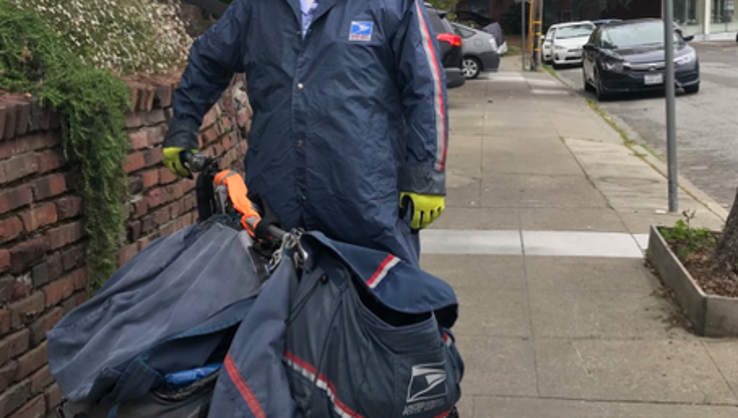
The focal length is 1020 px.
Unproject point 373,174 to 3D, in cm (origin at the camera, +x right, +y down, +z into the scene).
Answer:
(1, -11, 323)

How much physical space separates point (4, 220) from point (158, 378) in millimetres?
1165

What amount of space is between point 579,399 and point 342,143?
1.91m

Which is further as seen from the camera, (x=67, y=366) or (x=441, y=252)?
(x=441, y=252)

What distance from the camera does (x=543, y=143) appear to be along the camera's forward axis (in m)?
13.0

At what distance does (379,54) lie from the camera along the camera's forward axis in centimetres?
329

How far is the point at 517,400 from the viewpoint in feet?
14.6

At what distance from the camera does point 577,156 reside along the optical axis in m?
11.8

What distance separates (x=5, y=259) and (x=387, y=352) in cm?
151

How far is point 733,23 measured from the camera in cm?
5732

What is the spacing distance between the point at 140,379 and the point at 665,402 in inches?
105

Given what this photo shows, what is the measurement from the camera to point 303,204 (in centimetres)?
326

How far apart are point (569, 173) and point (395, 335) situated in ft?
27.2

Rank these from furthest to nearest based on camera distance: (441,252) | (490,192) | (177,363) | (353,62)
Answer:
(490,192) → (441,252) → (353,62) → (177,363)

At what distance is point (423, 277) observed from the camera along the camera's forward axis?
2.87 m

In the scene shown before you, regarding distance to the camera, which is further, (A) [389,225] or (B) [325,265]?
(A) [389,225]

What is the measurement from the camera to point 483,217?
8.38 m

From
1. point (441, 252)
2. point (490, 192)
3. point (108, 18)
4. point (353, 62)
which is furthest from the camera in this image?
point (490, 192)

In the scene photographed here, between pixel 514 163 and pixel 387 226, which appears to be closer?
pixel 387 226

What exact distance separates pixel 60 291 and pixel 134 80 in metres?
1.33

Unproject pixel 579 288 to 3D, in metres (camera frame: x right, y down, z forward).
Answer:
(1.27, 0.48, 6.16)

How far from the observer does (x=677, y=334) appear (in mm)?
5277

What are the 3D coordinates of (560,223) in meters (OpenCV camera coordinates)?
(1.52, 0.12, 8.08)
